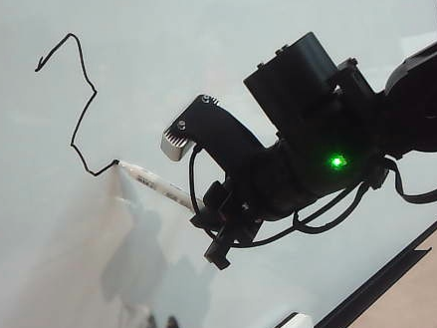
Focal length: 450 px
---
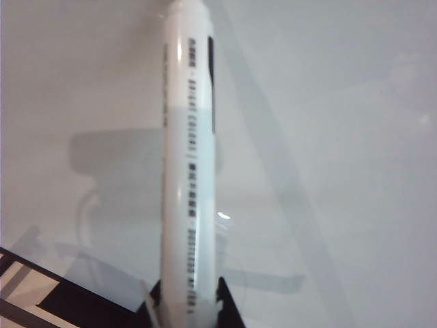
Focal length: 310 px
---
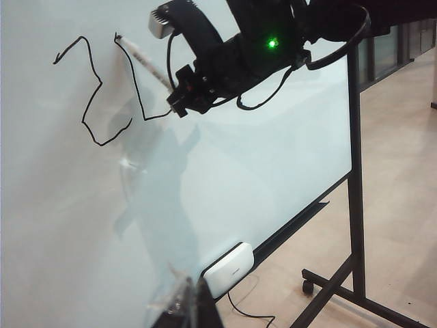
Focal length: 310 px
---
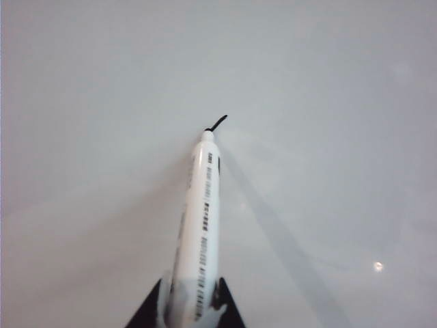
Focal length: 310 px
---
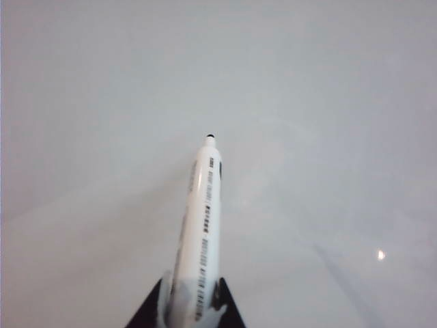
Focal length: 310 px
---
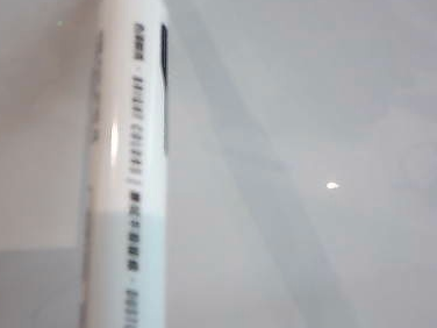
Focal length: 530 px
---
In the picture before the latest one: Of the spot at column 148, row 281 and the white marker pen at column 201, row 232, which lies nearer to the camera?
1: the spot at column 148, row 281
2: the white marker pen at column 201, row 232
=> 2: the white marker pen at column 201, row 232
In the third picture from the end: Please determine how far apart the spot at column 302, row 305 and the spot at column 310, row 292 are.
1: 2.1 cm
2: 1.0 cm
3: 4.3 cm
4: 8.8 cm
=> 2: 1.0 cm
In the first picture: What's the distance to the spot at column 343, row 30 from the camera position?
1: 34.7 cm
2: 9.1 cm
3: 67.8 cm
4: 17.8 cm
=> 3: 67.8 cm
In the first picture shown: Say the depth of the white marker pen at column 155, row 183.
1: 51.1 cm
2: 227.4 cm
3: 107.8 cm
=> 1: 51.1 cm
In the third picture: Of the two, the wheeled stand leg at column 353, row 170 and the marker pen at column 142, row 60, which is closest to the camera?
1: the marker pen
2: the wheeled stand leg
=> 1: the marker pen
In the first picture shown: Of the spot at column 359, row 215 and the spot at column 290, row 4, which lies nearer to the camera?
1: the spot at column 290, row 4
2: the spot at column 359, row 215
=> 1: the spot at column 290, row 4
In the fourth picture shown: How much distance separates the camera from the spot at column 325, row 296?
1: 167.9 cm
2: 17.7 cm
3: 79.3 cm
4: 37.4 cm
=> 2: 17.7 cm
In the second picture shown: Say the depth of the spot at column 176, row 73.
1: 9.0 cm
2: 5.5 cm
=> 1: 9.0 cm
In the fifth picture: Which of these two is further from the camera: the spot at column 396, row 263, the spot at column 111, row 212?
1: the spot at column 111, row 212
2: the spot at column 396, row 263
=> 1: the spot at column 111, row 212
